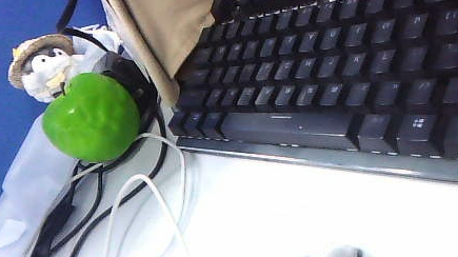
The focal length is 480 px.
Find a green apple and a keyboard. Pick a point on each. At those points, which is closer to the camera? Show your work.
Green apple: at (91, 122), depth ≈ 41.2 cm
Keyboard: at (456, 64), depth ≈ 22.4 cm
Depths: 22.4 < 41.2
Closer to the camera: keyboard
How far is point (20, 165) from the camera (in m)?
0.493
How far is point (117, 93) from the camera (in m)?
0.431
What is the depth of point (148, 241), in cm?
38.5
